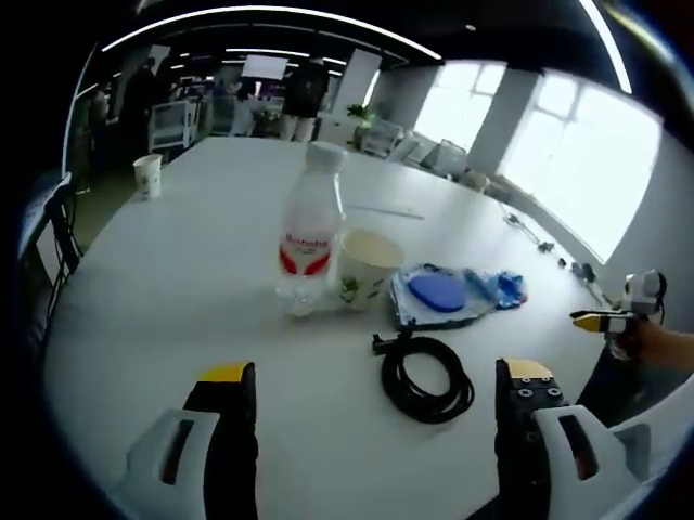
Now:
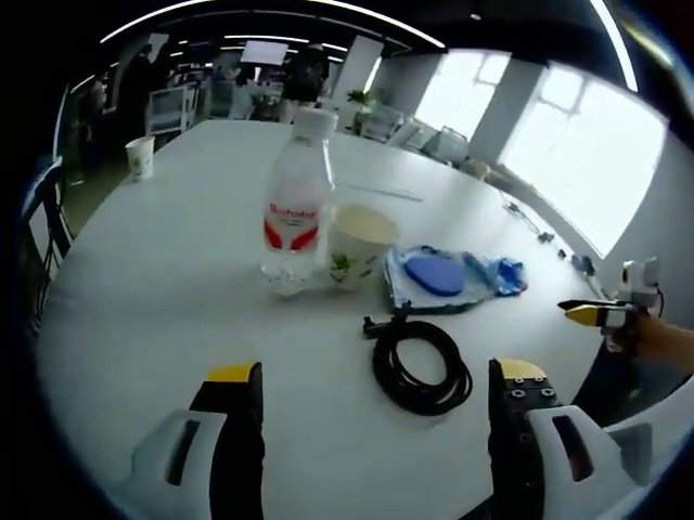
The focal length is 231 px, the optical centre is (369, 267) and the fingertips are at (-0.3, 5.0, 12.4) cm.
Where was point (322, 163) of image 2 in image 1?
[333, 195]
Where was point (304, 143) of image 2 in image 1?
[316, 177]
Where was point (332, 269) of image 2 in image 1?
[342, 291]
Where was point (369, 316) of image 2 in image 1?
[377, 334]
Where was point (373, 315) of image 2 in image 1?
[381, 333]
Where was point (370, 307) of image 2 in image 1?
[378, 325]
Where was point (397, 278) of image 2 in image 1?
[402, 297]
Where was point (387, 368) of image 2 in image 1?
[395, 381]
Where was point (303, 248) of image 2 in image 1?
[315, 273]
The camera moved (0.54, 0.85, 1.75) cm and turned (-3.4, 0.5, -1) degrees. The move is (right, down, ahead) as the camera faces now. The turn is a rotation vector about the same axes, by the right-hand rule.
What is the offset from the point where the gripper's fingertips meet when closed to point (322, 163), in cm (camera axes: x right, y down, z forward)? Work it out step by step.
Same point in image 1: (333, 195)
Lens distortion: too large to triangulate
Estimated depth ~ 15.5 cm
Right of the camera ~ -3.5 cm
Down from the camera ~ -7.7 cm
Offset = (right, down, depth) - fingertips = (-3.5, -7.7, 15.5) - (-0.3, 5.0, 12.4) = (-3.2, -12.7, 3.1) cm
If I closed now, would that point be between the fingertips? no
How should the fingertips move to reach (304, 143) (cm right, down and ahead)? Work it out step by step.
Same point in image 1: (316, 177)
Lens distortion: too large to triangulate
Estimated depth ~ 13.9 cm
Right of the camera ~ -4.6 cm
Down from the camera ~ -8.6 cm
Offset = (right, down, depth) - fingertips = (-4.6, -8.6, 13.9) - (-0.3, 5.0, 12.4) = (-4.3, -13.6, 1.5) cm
If I closed now, would that point be between the fingertips? no
